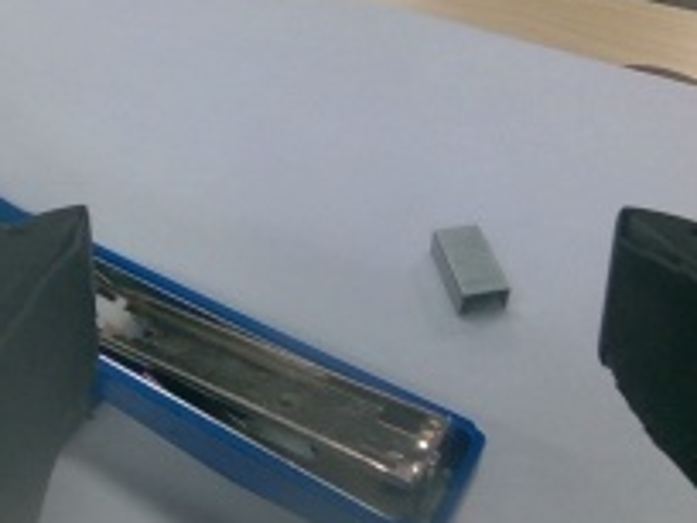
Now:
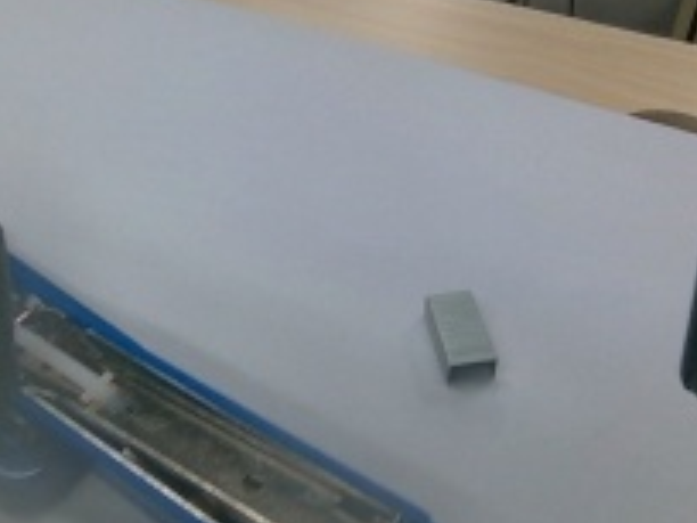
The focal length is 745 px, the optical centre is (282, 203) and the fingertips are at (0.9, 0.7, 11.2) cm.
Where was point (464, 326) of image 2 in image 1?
[474, 259]
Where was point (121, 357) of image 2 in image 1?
[134, 282]
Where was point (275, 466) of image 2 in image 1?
[309, 382]
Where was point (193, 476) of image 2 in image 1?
[228, 394]
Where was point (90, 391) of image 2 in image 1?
[104, 316]
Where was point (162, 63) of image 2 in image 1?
[140, 11]
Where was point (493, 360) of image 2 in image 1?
[505, 291]
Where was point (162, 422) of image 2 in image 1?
[184, 344]
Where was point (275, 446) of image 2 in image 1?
[309, 363]
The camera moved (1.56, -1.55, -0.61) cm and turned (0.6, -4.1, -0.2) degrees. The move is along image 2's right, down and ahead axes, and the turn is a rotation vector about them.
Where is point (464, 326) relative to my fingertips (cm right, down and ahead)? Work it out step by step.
Match in image 1: (474, 259)
Lens distortion: small
Without the rotation = (474, 259) rotated by (-0.6, 4.1, 0.2) degrees = (532, 269)
Shift in x = 532 - 464 = 68 px
Pixels from centre = 532 - 282 = 250 px
Depth = (focal length * move right - pixels from centre * move ahead) / shift = (745 * 1.56 - 250 * (-0.61)) / 68 = (1162.2 - (-152.5)) / 68 = 1314.7 / 68 = 19.3 cm
Right of the camera = (x - centre x) * depth / focal length = (464 - 282) * 19.3 / 745 = 4.7 cm
Down from the camera = (y - centre y) * depth / focal length = (326 - 203) * 19.3 / 745 = 3.2 cm
Offset = (right, down, depth) - fingertips = (4.7, 3.2, 19.3) - (0.9, 0.7, 11.2) = (3.8, 2.5, 8.1) cm
Between the fingers? no
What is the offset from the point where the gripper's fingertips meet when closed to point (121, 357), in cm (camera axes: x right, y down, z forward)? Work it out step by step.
Match in image 1: (134, 282)
Lens distortion: small
Without the rotation = (134, 282) rotated by (-0.6, 4.1, 0.2) degrees = (188, 289)
Shift in y = 289 - 357 = -68 px
Pixels from centre = 289 - 203 = 86 px
Depth = (focal length * move down - pixels from centre * move ahead) / shift = (745 * (-1.55) - 86 * (-0.61)) / (-68) = (-1154.75 - (-52.46)) / (-68) = -1102.29 / (-68) = 16.2 cm
Right of the camera = (x - centre x) * depth / focal length = (121 - 282) * 16.2 / 745 = -3.5 cm
Down from the camera = (y - centre y) * depth / focal length = (357 - 203) * 16.2 / 745 = 3.3 cm
Offset = (right, down, depth) - fingertips = (-3.5, 3.3, 16.2) - (0.9, 0.7, 11.2) = (-4.4, 2.6, 5.0) cm
Between the fingers? no
